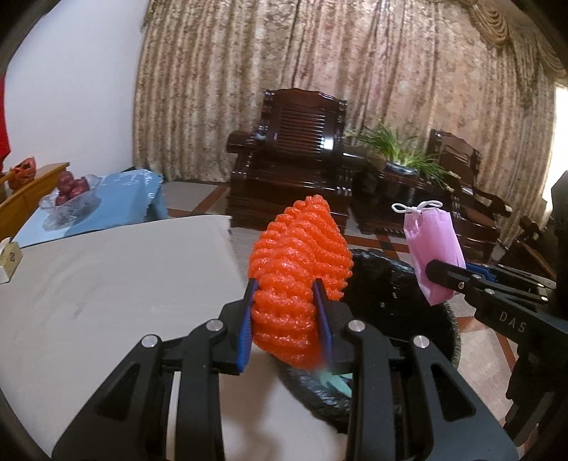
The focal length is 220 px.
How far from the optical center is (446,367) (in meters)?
0.047

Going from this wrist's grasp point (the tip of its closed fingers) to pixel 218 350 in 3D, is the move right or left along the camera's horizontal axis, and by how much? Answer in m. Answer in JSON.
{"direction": "left", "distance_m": 0.024}

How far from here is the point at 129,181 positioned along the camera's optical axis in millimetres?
732

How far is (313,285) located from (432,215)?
122 mm

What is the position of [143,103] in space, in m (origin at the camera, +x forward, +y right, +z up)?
(1.717, -1.579, 1.436)

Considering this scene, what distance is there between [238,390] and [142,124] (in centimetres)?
265.7

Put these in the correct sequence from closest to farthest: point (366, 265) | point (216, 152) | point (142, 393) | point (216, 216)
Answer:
1. point (142, 393)
2. point (366, 265)
3. point (216, 216)
4. point (216, 152)

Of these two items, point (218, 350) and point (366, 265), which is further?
point (366, 265)

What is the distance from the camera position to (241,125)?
1893mm

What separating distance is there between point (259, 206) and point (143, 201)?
0.747m

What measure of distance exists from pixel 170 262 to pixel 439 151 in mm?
2272

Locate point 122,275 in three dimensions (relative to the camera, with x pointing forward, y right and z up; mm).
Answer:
(328, -315, -83)

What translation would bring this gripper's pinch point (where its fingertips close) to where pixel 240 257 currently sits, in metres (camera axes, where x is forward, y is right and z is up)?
(1.079, -0.254, -0.104)

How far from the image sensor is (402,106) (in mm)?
1569

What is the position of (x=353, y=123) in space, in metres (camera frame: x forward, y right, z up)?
(1.735, 0.606, 0.983)

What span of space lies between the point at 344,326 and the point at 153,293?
35.1 cm

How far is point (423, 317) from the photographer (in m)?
0.358

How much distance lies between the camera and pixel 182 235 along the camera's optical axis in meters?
0.468

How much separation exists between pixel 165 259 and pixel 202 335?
1.269ft

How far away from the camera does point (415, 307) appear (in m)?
0.378

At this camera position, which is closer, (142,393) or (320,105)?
(142,393)

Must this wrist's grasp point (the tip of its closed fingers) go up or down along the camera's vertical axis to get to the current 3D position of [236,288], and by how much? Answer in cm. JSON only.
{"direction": "down", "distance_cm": 6.1}

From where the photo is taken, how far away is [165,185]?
2017 millimetres

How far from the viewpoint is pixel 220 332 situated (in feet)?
0.237

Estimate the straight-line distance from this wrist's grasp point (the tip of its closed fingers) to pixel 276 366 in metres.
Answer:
0.171

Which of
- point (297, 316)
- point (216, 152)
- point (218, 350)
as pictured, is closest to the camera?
point (218, 350)

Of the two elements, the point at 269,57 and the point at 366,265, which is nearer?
the point at 366,265
